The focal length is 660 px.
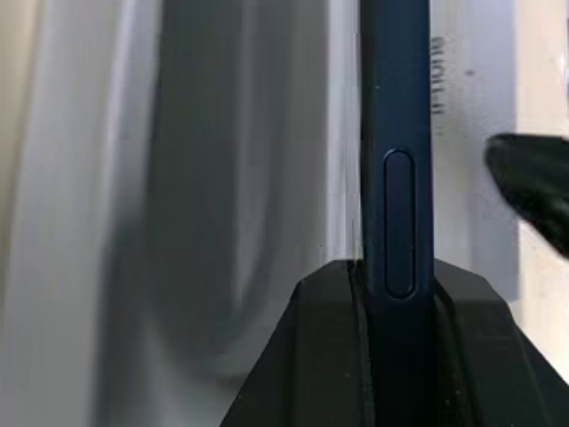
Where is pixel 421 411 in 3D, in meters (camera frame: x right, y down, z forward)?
(0.016, 0.023, 0.074)

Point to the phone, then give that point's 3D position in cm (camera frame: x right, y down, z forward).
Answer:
(394,70), at (1.4, -1.8, 8.0)

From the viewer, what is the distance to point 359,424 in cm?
6.0

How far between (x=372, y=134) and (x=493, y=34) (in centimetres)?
27.3

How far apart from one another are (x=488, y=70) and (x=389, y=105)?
261 mm

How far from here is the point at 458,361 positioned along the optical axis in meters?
0.067

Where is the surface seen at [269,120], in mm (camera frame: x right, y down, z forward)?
(-4, -24, 170)

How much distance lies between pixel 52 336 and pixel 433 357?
60 millimetres

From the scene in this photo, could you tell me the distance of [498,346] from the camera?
68 millimetres

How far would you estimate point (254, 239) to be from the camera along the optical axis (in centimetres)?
16.1

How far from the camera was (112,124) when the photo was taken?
10.7 centimetres

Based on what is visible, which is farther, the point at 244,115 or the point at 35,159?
the point at 244,115

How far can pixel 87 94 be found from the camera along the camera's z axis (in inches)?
4.24

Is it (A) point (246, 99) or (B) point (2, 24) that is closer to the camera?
(B) point (2, 24)

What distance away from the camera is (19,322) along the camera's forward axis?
4.01 inches

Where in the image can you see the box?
(172,236)

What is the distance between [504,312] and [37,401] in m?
0.072

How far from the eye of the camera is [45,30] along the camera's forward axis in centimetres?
11.0
